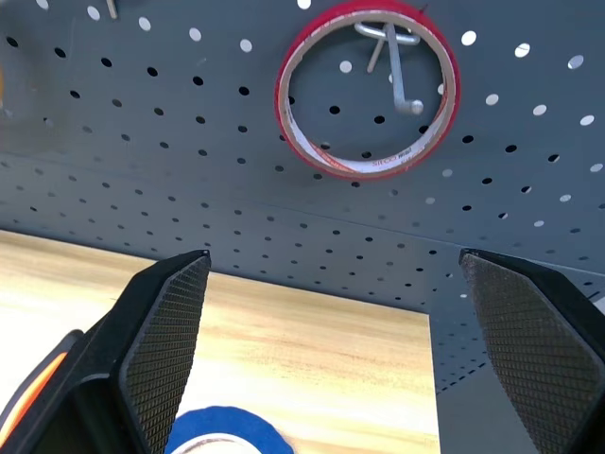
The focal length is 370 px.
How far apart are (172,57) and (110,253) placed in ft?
0.693

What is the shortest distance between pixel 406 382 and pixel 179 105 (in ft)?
0.863

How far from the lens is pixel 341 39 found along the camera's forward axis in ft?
0.531

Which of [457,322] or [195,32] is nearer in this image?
[195,32]

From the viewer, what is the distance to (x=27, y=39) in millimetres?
187

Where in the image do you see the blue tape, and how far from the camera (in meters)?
[254,426], 0.259 meters

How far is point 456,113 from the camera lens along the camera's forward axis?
175 millimetres

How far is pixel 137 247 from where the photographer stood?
1.050 ft

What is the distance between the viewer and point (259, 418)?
263mm

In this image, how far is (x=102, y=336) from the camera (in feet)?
0.208

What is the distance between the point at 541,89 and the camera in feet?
0.560

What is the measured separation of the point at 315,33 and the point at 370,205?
11.9 cm

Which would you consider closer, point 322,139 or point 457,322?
point 322,139

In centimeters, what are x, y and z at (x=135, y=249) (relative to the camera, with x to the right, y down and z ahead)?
(-14.1, 2.0, 32.3)

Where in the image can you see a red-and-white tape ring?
(312, 151)

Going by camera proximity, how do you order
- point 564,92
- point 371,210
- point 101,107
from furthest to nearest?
point 371,210 → point 101,107 → point 564,92

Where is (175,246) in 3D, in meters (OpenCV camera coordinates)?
(-0.103, 0.016, 0.312)

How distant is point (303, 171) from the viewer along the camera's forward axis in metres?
0.228

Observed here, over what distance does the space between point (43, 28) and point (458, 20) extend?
0.194 m
